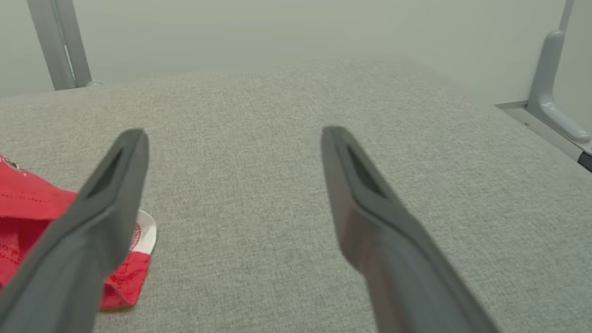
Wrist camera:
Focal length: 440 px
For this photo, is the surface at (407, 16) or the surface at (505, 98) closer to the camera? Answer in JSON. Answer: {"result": "surface at (407, 16)"}
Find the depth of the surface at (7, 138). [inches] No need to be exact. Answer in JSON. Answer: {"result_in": 14}
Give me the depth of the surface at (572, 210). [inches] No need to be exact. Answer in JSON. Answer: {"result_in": 13}
